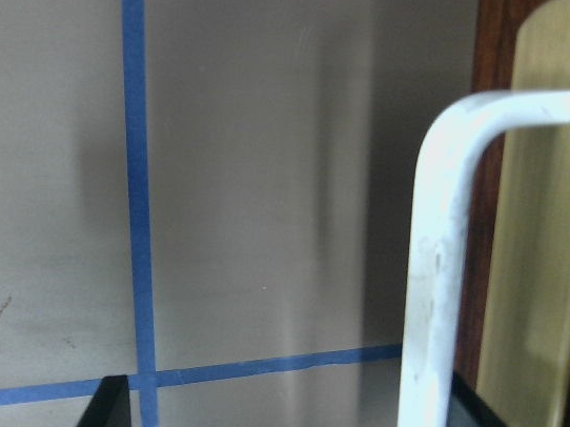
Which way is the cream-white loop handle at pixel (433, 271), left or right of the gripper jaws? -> Right
